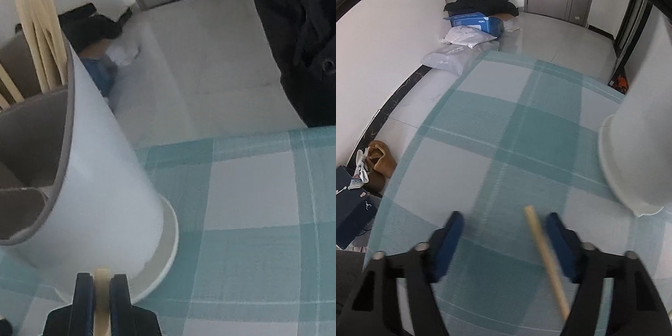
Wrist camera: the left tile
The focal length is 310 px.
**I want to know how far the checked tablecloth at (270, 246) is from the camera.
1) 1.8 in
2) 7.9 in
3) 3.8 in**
2

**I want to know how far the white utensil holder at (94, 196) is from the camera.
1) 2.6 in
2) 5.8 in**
2

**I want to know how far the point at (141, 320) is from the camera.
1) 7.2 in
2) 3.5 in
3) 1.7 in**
2

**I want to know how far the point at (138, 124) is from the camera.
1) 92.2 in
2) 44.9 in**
2

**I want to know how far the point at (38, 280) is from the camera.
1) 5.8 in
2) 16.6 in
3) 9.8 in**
3

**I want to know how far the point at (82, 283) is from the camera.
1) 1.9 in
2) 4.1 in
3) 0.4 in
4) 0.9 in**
2

